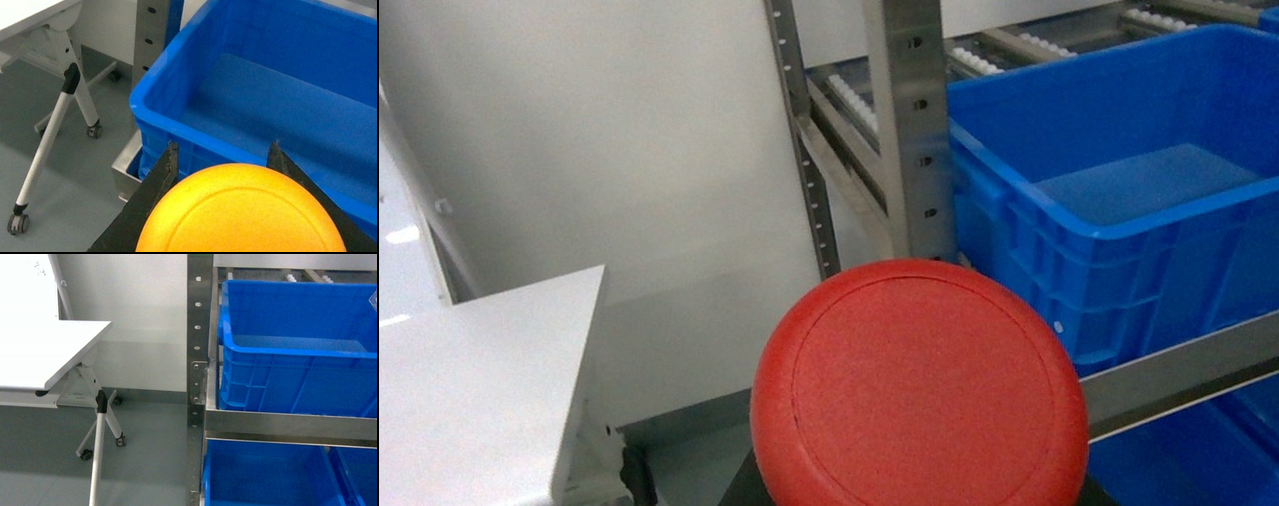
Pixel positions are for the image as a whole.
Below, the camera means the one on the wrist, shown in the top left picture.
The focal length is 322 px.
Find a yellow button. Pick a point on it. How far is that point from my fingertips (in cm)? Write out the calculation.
Where the fingertips would meet: pixel (220, 156), depth ≈ 10.1 cm
Yellow button: pixel (242, 221), depth ≈ 6.1 cm
Forward = object depth - fingertip depth = 6.1 - 10.1 = -4.0 cm
Right of the fingertips ≈ 0.1 cm
Down from the fingertips ≈ 0.3 cm
Total distance = √(forward² + right² + down²) = √((-4.0)² + 0.1² + 0.3²) = 4.0 cm
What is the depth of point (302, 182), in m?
0.08
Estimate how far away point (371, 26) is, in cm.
45.6
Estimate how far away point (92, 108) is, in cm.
129.3
